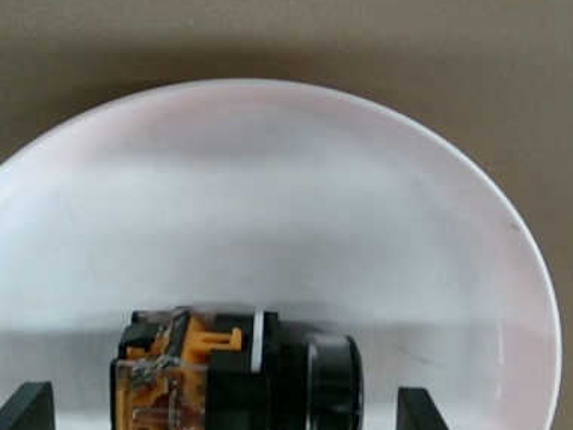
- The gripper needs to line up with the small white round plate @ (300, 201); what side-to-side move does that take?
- 2.0 cm right
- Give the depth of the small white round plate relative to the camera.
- 16.4 cm
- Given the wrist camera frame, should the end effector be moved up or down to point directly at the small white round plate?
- Up
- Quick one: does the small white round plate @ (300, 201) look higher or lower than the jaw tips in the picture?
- Higher
